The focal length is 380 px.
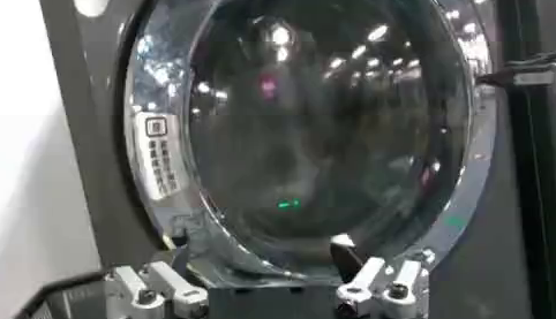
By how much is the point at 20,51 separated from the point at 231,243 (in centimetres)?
108.1

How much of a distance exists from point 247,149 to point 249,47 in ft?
0.457

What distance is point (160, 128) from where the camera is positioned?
0.444 meters

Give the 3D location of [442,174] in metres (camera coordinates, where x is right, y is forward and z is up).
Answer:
(0.243, 0.587, -0.023)

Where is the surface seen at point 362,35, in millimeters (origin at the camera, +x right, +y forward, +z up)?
(122, 568, 181)

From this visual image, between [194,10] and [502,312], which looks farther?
[502,312]

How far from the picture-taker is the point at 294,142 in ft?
1.855

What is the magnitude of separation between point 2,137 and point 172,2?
100.4cm

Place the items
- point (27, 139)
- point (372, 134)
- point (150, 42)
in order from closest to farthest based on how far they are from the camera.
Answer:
point (150, 42) → point (372, 134) → point (27, 139)

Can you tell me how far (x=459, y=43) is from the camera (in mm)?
561

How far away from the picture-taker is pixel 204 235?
1.517ft

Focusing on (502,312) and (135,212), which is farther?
(502,312)

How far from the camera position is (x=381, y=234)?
0.587 metres

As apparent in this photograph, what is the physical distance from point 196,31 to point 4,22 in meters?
1.029

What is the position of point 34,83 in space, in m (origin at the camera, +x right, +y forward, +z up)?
(-0.768, 1.137, 0.240)

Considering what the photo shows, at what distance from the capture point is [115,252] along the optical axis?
46.1cm

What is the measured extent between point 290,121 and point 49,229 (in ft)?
3.285

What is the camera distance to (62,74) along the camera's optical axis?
18.07 inches

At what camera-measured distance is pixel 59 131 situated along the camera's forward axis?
116.2cm

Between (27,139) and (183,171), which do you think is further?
(27,139)

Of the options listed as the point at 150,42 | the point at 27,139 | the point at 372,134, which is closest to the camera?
the point at 150,42

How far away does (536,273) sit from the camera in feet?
2.180

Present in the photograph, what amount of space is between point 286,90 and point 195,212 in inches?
8.62
